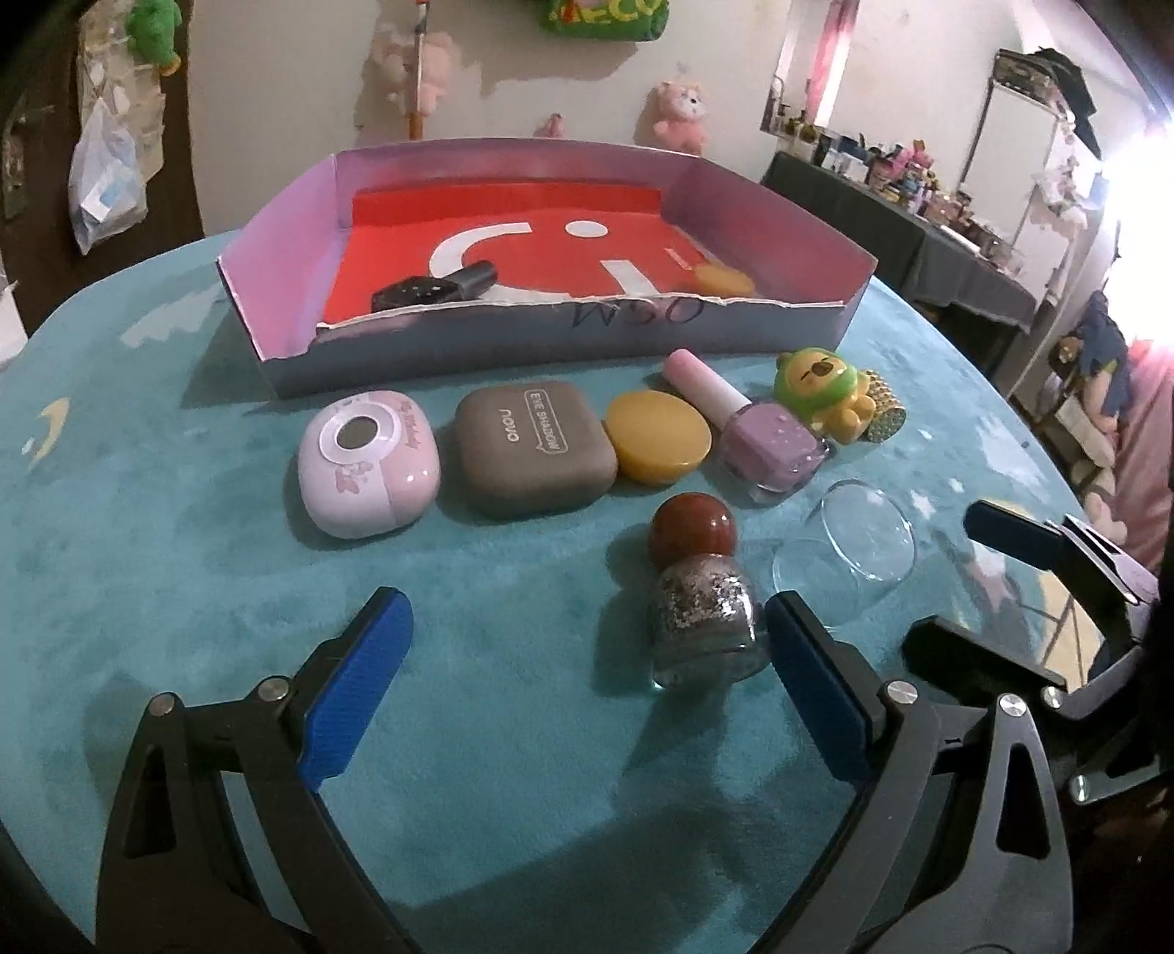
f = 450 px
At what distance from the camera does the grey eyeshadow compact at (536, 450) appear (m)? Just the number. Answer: 0.137
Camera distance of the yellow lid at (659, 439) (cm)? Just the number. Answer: 15.0
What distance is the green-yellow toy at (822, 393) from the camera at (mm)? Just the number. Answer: 168
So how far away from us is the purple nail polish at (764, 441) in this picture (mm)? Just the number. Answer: 154
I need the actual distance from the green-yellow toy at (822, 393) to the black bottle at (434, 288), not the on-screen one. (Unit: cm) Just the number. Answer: 17.3
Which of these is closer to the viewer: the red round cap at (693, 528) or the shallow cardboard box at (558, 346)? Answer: red round cap
